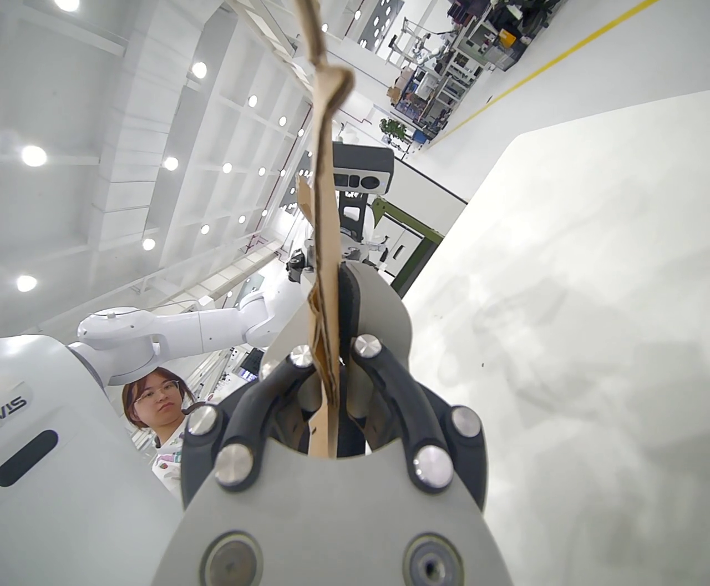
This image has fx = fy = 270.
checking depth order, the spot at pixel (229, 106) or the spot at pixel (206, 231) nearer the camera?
spot at pixel (229, 106)
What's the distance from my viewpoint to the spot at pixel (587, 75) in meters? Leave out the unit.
1.29
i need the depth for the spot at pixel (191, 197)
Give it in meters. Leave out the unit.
4.66
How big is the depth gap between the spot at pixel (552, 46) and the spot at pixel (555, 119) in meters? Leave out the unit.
0.51
